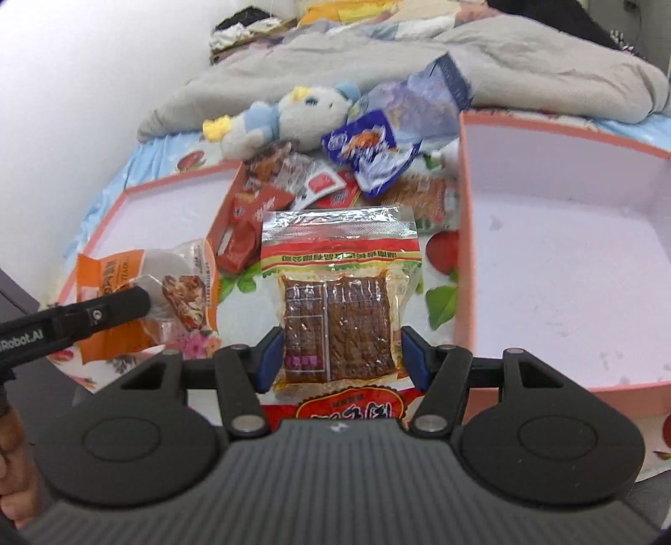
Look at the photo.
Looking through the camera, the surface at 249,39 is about 1.387 meters away.
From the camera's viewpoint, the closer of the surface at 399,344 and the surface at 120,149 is the surface at 399,344.
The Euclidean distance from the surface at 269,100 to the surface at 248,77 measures 0.148 meters.
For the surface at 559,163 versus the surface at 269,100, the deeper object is the surface at 269,100.
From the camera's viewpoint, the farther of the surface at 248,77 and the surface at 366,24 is the surface at 366,24.
